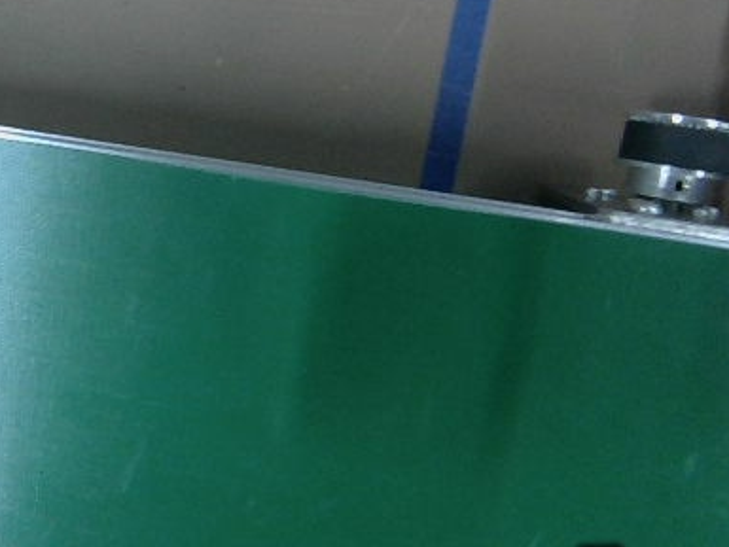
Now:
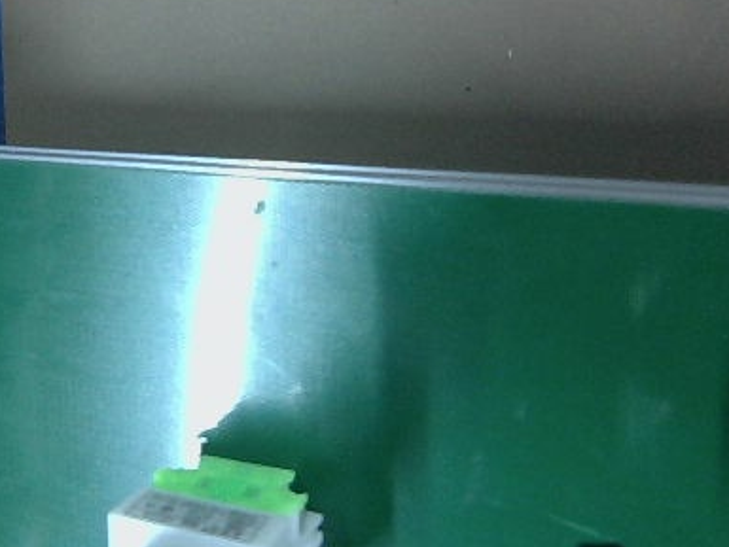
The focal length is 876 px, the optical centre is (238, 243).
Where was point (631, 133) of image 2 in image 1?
[306, 141]
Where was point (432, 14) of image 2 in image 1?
[151, 15]
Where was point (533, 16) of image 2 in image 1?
[235, 30]
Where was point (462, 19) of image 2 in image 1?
[177, 24]
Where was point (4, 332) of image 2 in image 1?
out of view
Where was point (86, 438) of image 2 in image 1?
out of view
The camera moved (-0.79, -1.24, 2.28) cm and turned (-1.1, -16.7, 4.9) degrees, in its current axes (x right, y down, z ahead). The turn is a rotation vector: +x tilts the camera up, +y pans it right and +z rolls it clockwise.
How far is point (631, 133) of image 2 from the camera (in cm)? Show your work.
Same point in image 1: (306, 141)
Lens distortion: small
With the camera's turn undone = (306, 141) rotated by (1.1, 16.7, -4.9) degrees = (566, 99)
Parallax in x = 566 − 631 = -65 px
Pixels from centre = 566 − 238 = 328 px
Depth = (focal length × move right − pixels from centre × move ahead) / parallax = (876 × (-0.79) − 328 × 2.28) / (-65) = (-692.04 − 747.84) / (-65) = -1439.88 / (-65) = 22.2 cm
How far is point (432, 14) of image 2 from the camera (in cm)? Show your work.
Same point in image 1: (151, 15)
Lens distortion: small
With the camera's turn undone = (151, 15) rotated by (1.1, 16.7, -4.9) degrees = (388, -8)
Parallax in x = 388 − 432 = -44 px
Pixels from centre = 388 − 238 = 150 px
Depth = (focal length × move right − pixels from centre × move ahead) / parallax = (876 × (-0.79) − 150 × 2.28) / (-44) = (-692.04 − 342) / (-44) = -1034.04 / (-44) = 23.5 cm
